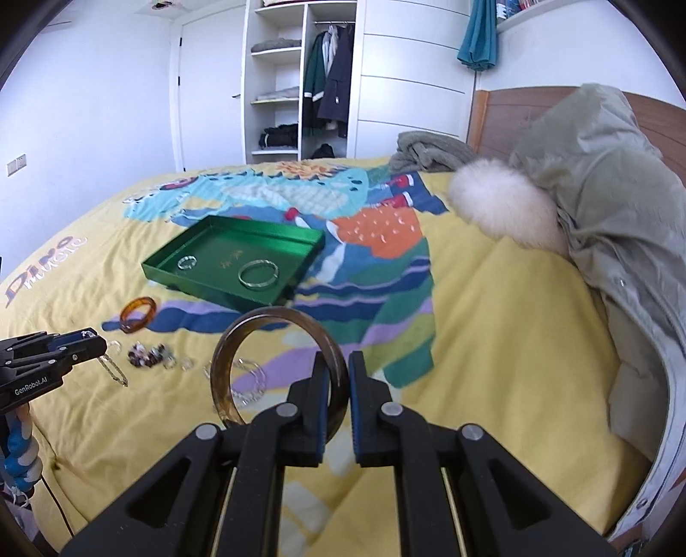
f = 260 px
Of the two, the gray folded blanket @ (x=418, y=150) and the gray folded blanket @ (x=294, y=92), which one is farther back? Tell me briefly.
I think the gray folded blanket @ (x=294, y=92).
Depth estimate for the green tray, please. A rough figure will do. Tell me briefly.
Somewhere near 46 cm.
